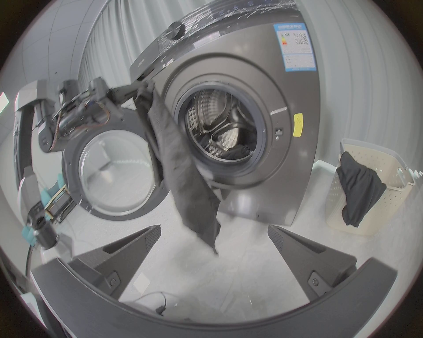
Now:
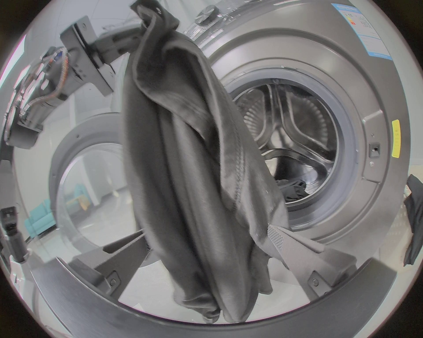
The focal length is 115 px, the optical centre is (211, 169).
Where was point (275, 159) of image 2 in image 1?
[237, 129]
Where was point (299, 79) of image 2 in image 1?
[230, 90]
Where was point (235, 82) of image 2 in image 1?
[195, 88]
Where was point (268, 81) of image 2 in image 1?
[212, 88]
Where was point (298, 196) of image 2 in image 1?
[242, 156]
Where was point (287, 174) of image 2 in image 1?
[246, 140]
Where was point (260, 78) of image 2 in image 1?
[209, 88]
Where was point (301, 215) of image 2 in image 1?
[240, 167]
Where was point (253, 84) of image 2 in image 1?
[206, 90]
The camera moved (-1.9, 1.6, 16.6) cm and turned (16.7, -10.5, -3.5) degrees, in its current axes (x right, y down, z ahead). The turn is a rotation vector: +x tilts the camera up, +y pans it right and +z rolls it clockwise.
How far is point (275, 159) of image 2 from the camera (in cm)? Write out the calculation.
Same point in image 1: (237, 129)
Lens distortion: too large to triangulate
Estimated depth ≈ 45.6 cm
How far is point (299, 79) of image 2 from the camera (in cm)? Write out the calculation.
Same point in image 1: (230, 90)
Lens distortion: too large to triangulate
Estimated depth ≈ 11.0 cm
